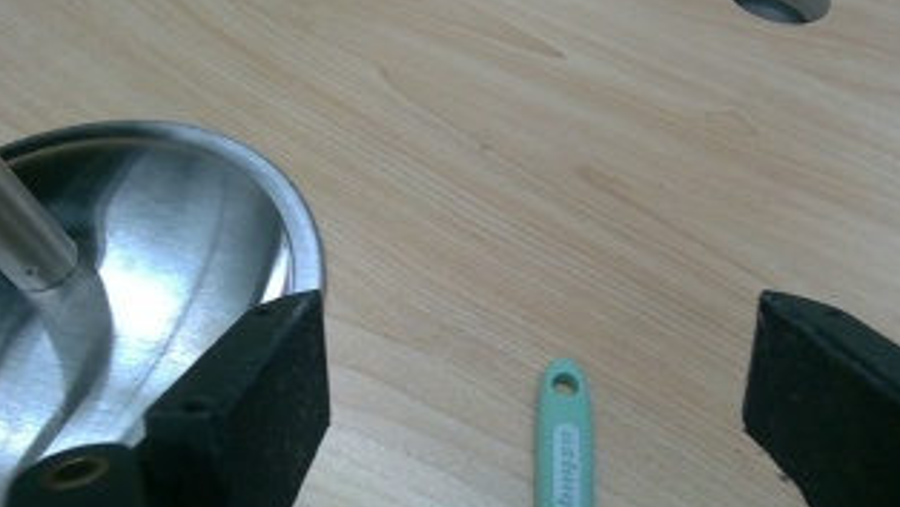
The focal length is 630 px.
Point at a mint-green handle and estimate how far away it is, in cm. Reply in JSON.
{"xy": [566, 411], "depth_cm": 17.3}
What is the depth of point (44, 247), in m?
0.161
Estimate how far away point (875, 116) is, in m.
0.253
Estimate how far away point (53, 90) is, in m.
0.236
